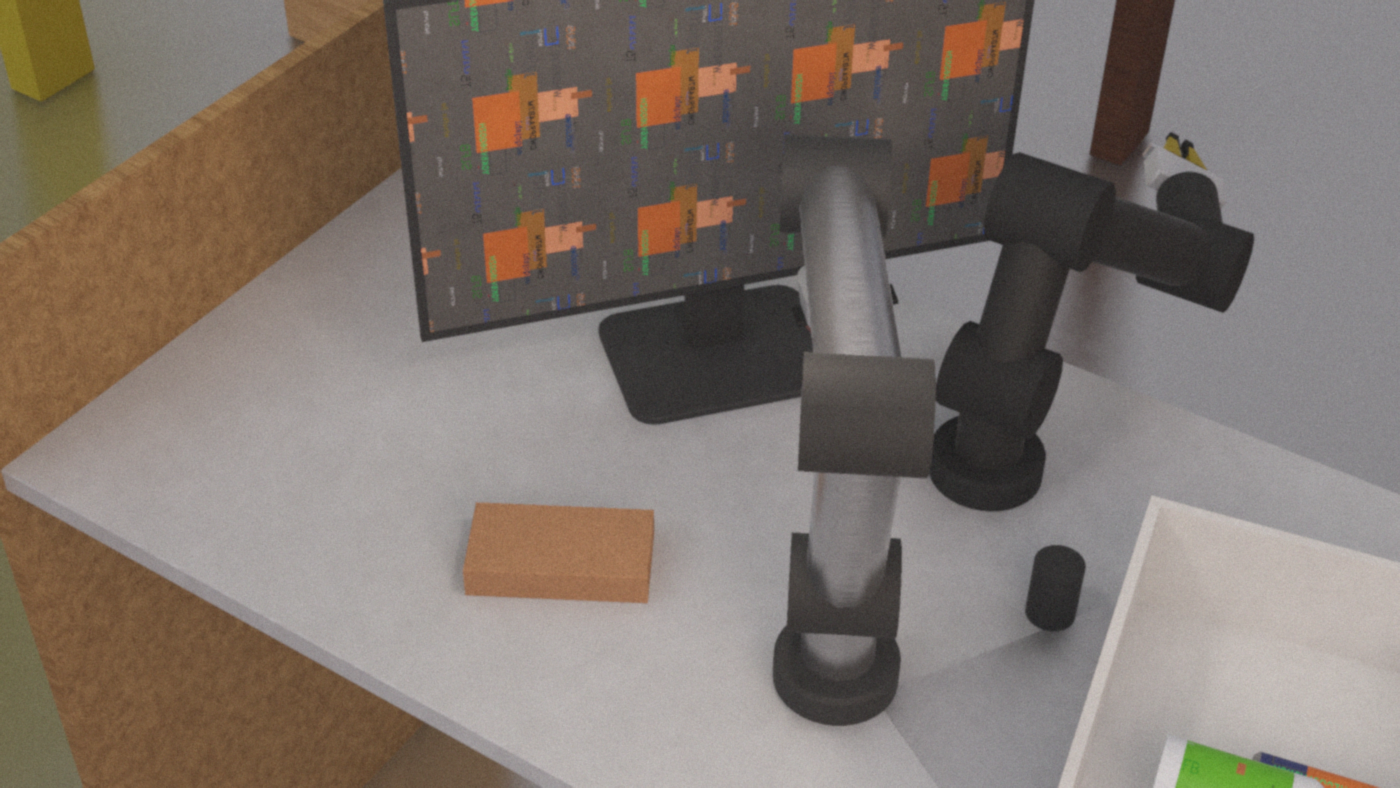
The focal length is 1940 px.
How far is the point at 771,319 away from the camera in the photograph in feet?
6.584

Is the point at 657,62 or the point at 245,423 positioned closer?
the point at 657,62

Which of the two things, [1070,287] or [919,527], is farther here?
[1070,287]

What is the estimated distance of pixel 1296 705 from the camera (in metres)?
1.641

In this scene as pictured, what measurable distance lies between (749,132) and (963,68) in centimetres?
21.3

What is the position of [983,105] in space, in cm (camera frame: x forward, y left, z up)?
(186.0, -27.2, 27.7)

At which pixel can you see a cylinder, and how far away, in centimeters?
[1055, 588], 166.8 centimeters

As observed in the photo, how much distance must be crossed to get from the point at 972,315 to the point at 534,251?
1.783m

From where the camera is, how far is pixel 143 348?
6.407 ft

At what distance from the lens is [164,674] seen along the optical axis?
2193 mm

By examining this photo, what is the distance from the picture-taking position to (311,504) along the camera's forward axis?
181.3 cm

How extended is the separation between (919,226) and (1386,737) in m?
0.658

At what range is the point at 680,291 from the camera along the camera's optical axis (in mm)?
1902

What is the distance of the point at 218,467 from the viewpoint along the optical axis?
6.064ft

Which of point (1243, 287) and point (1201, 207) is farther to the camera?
point (1243, 287)

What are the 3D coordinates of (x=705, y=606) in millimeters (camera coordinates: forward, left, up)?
(1723, -5, -189)

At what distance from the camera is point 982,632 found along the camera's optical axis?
1704mm

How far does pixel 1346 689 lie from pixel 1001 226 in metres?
0.494
